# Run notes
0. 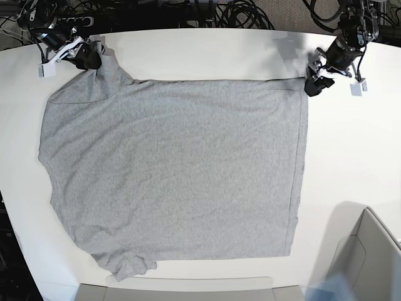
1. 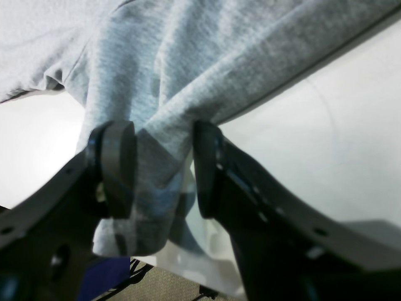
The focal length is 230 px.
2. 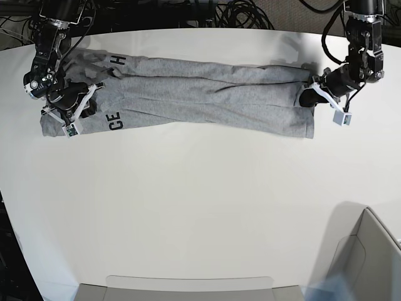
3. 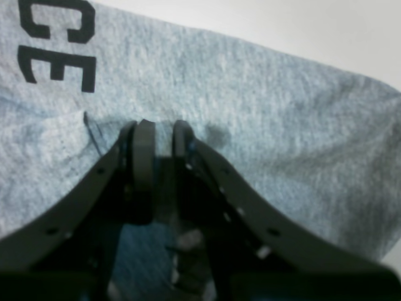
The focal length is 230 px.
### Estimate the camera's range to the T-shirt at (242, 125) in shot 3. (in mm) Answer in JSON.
{"result_mm": 119}

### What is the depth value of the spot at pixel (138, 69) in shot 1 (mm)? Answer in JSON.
{"result_mm": 125}

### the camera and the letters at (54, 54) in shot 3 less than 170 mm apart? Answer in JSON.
{"result": true}

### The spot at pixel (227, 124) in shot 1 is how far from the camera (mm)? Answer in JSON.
{"result_mm": 109}

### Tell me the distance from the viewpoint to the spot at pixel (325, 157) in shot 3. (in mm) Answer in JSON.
{"result_mm": 129}

